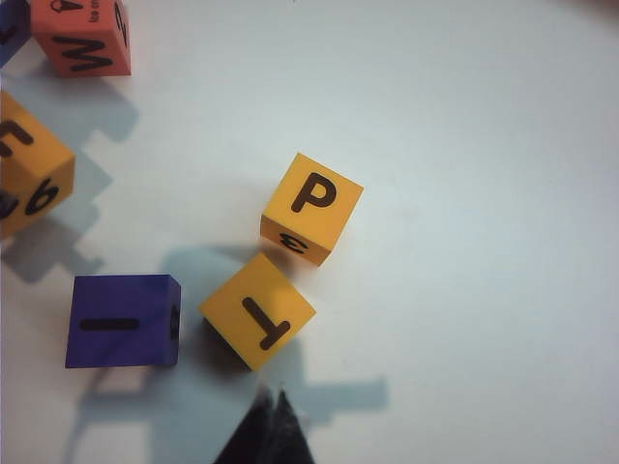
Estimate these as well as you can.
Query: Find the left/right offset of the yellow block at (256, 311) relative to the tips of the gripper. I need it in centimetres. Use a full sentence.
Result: The horizontal offset in the image from the tool tip to the yellow block at (256, 311) is 2.8 cm to the left.
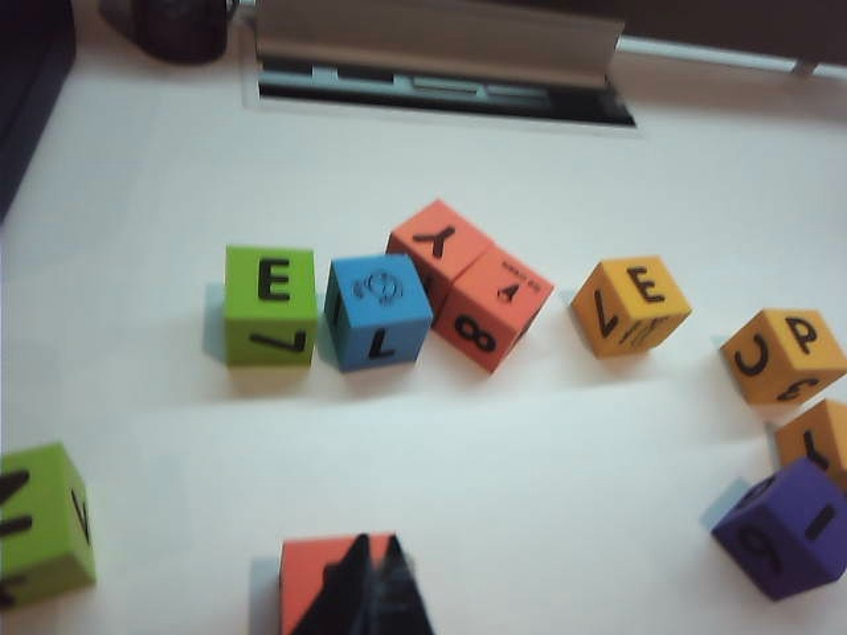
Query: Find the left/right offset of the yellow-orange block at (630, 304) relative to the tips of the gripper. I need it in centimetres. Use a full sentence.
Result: The horizontal offset in the image from the tool tip to the yellow-orange block at (630, 304) is 13.6 cm to the right.
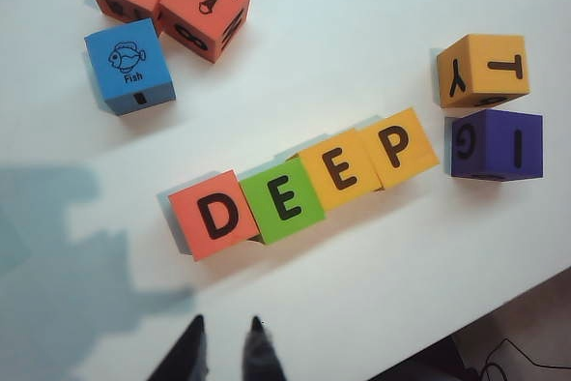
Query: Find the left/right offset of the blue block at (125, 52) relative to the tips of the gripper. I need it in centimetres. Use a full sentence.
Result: The horizontal offset in the image from the tool tip to the blue block at (125, 52) is 9.8 cm to the left.
